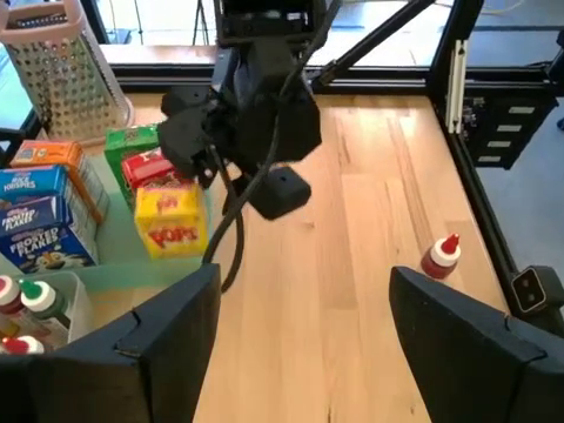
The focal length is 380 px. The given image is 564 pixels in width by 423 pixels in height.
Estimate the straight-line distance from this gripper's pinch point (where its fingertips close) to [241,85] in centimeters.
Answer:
20.8

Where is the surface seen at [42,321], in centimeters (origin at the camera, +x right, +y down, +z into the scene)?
(-25.1, 11.5, 38.5)

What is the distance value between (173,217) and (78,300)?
0.14 m

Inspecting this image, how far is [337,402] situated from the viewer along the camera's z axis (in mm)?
405

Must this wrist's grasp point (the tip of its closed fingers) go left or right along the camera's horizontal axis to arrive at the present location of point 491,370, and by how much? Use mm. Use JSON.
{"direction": "right", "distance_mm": 29}

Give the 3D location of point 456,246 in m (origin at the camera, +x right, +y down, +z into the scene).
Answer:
(0.183, 0.037, 0.405)

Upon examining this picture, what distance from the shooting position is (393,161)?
2.070 feet

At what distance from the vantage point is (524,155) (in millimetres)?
1841

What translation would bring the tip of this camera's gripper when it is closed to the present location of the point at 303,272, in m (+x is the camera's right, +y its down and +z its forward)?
(0.022, 0.059, 0.390)

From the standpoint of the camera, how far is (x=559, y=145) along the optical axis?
1.89 meters

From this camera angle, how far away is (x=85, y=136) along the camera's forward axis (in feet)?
2.07

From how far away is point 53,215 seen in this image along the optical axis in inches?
15.57

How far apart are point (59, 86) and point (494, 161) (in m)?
0.86

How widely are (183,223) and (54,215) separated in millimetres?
136

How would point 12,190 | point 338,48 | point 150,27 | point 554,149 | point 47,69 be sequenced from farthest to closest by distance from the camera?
point 150,27
point 554,149
point 338,48
point 47,69
point 12,190

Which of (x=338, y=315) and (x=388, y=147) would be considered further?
(x=388, y=147)

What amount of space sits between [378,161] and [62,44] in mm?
502

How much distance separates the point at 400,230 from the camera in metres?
0.55

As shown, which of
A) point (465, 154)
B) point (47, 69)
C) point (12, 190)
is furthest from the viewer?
point (465, 154)

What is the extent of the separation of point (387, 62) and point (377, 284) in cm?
49.8

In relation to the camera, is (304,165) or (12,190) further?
(304,165)

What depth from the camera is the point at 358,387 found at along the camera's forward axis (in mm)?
415

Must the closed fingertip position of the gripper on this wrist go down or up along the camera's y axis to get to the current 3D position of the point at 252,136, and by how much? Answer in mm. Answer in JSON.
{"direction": "up", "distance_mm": 73}

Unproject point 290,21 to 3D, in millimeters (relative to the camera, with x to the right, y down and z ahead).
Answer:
(6, -138, 278)

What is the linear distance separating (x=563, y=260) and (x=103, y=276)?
1.66 metres

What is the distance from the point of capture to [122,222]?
541mm

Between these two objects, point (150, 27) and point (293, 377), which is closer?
point (293, 377)
